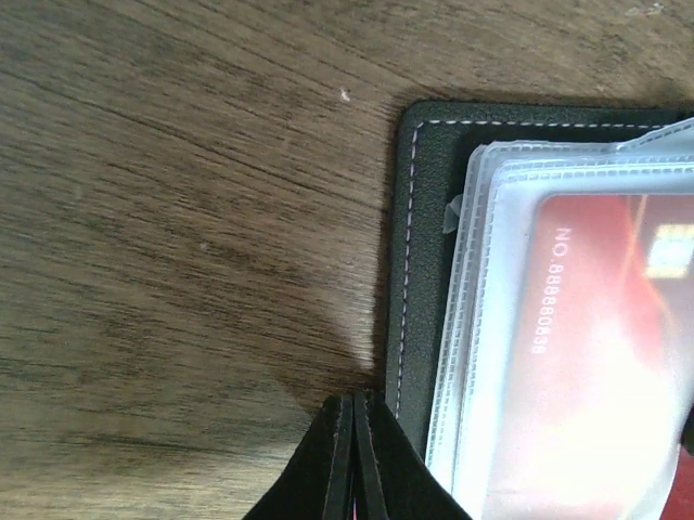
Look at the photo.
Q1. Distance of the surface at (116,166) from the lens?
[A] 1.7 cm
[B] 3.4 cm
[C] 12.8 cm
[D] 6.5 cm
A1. D

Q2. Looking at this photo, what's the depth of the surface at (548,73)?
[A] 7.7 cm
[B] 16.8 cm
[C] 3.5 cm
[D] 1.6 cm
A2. A

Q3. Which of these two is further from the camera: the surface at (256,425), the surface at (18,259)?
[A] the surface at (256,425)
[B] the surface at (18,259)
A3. A

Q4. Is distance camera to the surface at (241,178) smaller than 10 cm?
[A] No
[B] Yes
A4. B

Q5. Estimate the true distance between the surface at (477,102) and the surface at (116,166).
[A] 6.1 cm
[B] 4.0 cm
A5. A

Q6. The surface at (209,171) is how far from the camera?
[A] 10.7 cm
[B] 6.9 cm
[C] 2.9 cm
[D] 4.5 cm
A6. B

